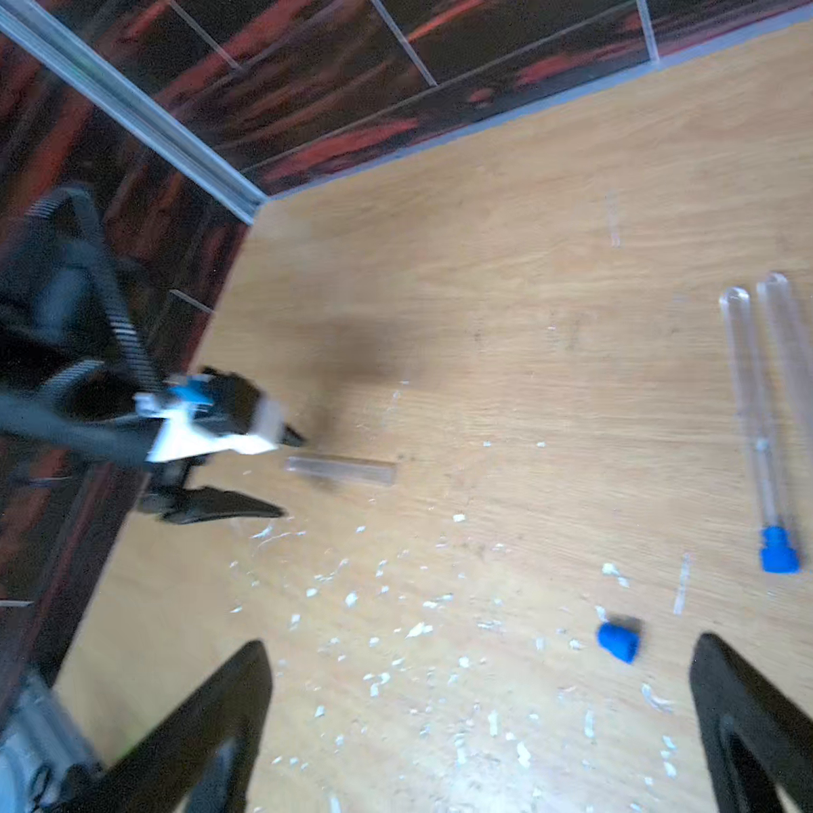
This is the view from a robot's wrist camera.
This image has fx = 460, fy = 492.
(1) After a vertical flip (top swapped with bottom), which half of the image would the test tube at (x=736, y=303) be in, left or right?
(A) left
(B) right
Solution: (B)
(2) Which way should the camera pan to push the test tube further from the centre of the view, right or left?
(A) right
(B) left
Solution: (B)
